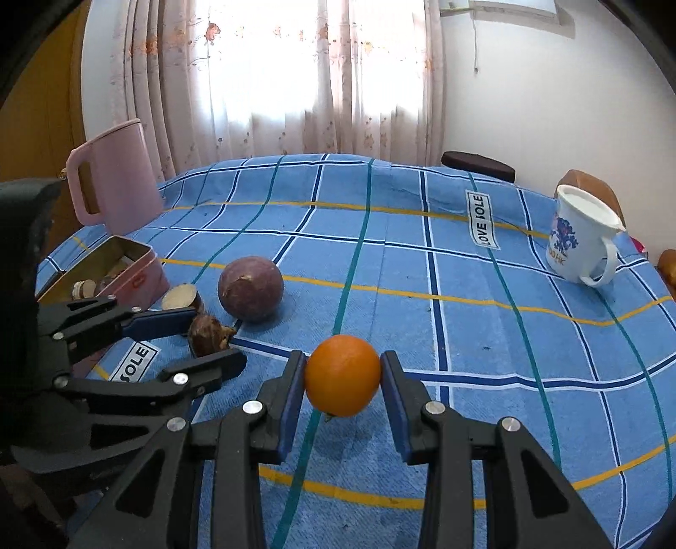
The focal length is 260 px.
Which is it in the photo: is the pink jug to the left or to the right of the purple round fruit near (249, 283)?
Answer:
left
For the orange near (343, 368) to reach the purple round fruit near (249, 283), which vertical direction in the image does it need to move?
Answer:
up
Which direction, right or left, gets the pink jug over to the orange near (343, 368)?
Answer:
right
